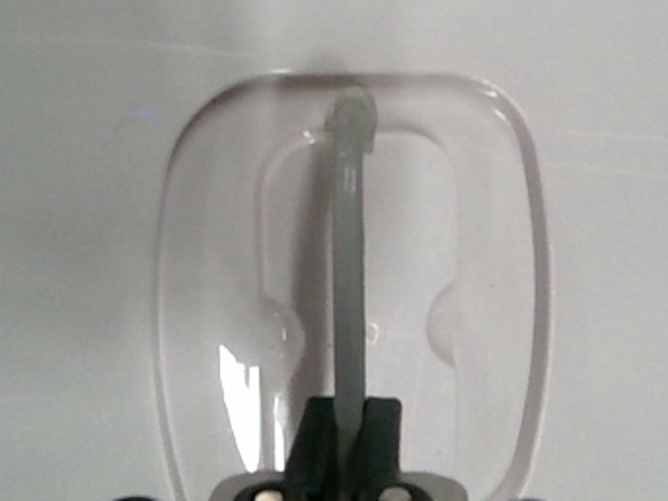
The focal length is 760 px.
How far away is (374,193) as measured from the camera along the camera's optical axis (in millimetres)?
188

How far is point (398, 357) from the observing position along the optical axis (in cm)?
19.8

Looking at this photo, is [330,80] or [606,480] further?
[606,480]

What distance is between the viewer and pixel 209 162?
18.2cm

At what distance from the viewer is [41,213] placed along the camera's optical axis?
18.3 cm

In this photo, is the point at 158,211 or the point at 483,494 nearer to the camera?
the point at 158,211

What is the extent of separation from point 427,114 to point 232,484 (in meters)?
0.100

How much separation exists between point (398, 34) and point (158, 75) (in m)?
0.057

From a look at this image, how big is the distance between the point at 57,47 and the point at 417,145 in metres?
0.088

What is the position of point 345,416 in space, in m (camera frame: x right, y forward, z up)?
(0.003, 0.151, -0.032)

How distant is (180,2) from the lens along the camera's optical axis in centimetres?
17.4

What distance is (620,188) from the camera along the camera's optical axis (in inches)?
7.61

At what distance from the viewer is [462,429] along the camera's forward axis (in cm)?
20.6

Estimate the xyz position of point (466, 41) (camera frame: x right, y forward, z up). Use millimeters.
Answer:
(33, 180, 51)

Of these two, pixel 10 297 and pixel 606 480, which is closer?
pixel 10 297

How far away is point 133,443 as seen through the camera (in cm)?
19.7

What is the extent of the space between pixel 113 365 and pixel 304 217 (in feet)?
0.198
